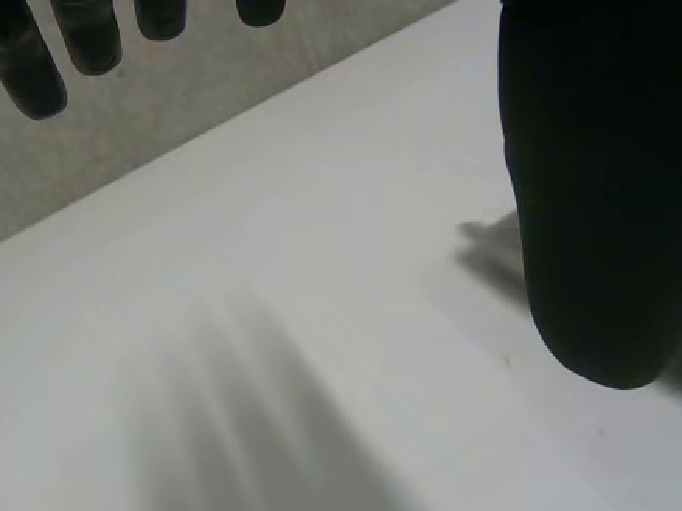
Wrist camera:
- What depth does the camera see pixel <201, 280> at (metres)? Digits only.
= 0.420
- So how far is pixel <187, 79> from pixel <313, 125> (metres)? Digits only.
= 0.170
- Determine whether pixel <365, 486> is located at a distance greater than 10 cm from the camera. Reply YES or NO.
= YES
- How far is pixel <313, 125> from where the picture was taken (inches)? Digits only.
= 23.8
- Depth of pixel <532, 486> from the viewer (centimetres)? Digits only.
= 21.9
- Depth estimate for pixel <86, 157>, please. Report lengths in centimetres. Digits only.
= 64.9
